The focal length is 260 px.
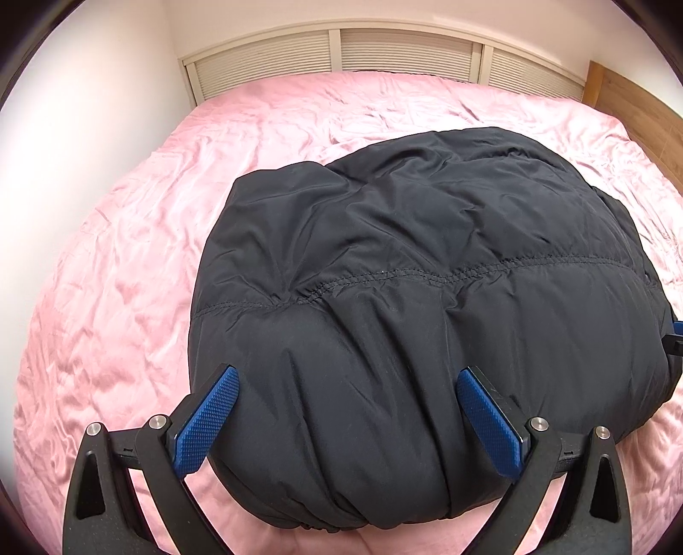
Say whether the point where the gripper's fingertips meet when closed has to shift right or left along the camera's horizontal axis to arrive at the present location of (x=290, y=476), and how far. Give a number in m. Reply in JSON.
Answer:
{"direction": "left", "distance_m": 0.021}

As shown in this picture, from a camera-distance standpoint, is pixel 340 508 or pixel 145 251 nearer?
pixel 340 508

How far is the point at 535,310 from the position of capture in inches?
4.35

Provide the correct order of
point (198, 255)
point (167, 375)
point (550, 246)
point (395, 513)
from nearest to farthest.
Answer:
point (395, 513)
point (550, 246)
point (167, 375)
point (198, 255)

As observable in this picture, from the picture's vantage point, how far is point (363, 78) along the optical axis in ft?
2.357

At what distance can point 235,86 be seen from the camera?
949 millimetres

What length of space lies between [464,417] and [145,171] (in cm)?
73.2

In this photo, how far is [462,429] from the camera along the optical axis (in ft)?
0.303

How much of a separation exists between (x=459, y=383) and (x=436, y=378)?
0.43 inches

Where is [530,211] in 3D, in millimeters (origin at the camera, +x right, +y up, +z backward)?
(121, 51, -135)

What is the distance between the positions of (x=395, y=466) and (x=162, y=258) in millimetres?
346

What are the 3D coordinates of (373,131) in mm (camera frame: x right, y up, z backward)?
(58, 321, -462)

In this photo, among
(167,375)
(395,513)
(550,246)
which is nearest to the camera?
(395,513)

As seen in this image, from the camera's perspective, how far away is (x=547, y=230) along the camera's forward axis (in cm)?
12.6

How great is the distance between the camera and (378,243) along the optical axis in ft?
0.479

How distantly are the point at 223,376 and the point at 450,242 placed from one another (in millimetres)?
135

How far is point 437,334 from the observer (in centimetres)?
11.5

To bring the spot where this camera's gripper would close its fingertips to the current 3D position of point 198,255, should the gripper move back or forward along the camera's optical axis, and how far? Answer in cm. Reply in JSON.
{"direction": "forward", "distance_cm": 15.8}

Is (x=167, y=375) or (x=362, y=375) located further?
(x=167, y=375)

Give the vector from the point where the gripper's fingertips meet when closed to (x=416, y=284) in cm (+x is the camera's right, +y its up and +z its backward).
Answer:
(3.7, 3.8, -0.1)

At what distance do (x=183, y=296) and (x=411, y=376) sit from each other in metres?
0.258

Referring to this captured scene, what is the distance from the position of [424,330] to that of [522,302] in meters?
0.057

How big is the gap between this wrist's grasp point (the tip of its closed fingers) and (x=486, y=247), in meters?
0.100

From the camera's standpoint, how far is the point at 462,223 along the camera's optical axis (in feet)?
0.463

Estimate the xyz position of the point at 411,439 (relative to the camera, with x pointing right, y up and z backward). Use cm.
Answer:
(2.7, -6.1, -9.4)

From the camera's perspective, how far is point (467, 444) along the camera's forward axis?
3.47 inches

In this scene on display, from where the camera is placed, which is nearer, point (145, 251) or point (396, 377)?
point (396, 377)
